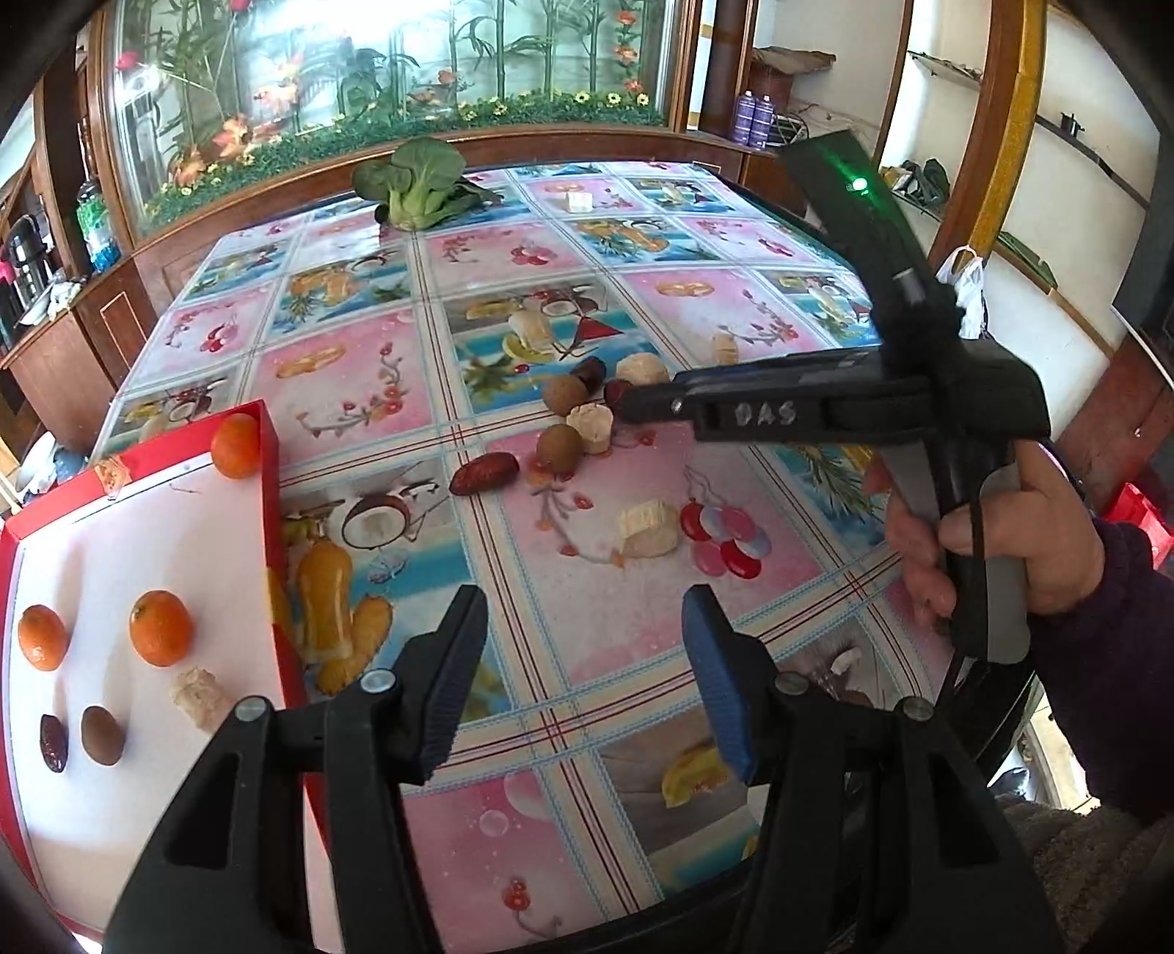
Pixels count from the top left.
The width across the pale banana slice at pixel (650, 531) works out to 0.023 m.
